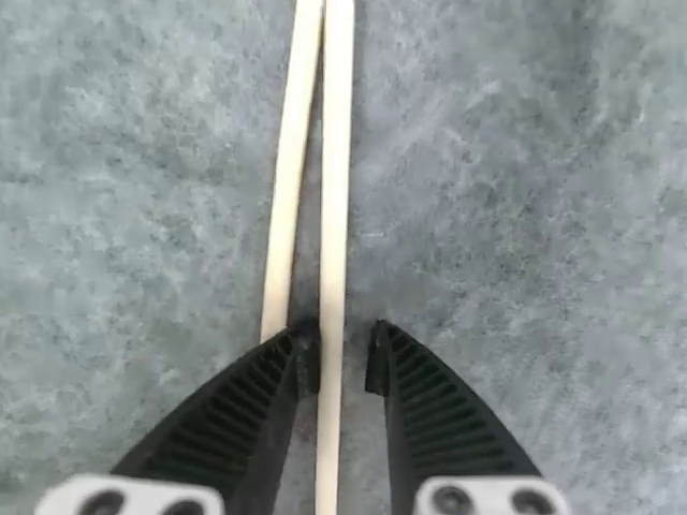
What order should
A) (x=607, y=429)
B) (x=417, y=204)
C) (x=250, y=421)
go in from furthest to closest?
(x=607, y=429), (x=417, y=204), (x=250, y=421)

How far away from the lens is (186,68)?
99mm

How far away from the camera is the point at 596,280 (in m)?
0.133

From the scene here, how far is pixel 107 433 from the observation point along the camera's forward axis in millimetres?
114

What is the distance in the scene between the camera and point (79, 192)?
0.100 metres

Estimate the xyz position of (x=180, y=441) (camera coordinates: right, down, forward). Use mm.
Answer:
(-30, 32, 84)

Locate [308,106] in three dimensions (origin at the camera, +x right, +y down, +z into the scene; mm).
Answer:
(-10, -33, 105)

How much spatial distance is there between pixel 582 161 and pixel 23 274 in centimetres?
13.2

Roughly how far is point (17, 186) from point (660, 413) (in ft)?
0.600

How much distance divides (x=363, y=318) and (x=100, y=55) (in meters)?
0.080

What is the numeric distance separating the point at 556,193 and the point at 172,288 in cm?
9.6

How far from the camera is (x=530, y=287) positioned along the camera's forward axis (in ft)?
0.422

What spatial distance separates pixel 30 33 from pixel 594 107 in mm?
124

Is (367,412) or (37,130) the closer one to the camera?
(37,130)

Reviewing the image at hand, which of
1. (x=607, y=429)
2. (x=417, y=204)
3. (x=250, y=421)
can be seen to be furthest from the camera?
(x=607, y=429)

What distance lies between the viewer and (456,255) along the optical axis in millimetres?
122

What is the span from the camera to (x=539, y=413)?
0.460ft

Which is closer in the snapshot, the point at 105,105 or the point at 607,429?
the point at 105,105

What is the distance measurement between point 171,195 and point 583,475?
14.4cm

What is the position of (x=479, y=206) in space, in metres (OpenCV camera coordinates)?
(0.031, -0.013, 0.120)

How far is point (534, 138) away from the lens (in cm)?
11.9

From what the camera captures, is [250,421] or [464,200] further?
[464,200]

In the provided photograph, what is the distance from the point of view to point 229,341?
4.51 inches
